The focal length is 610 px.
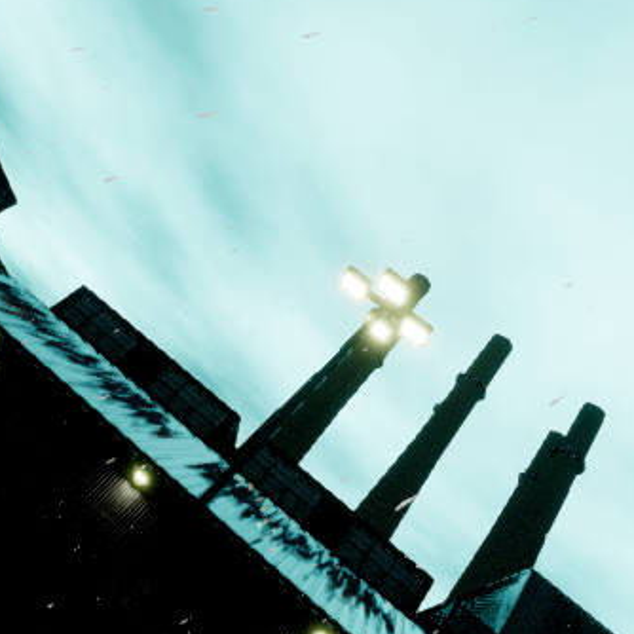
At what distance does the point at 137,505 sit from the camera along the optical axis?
26.5m

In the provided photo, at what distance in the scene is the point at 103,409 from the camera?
22.6 m

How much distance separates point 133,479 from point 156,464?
6.47m

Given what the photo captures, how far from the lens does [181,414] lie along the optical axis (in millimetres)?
31665

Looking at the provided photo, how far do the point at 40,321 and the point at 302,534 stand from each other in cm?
1367

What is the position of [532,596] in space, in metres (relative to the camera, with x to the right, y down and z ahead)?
(6.78, 8.63, 18.72)

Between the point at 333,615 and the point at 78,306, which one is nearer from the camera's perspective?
the point at 333,615

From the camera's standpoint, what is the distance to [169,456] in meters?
22.9

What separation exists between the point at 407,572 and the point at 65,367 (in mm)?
17214

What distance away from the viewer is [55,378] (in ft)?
73.0

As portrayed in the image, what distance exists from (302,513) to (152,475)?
7125 mm

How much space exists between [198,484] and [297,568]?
4.32m

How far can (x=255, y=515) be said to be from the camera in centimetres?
2365

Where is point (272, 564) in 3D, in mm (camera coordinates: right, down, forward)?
(-1118, 7555, 20140)

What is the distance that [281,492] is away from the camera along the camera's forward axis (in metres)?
30.3

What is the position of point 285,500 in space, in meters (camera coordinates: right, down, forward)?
(-1.11, 8.45, 30.13)

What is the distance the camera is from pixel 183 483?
21317 mm

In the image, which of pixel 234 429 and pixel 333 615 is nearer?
pixel 333 615

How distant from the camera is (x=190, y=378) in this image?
32.4 m

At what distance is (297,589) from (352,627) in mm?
2190
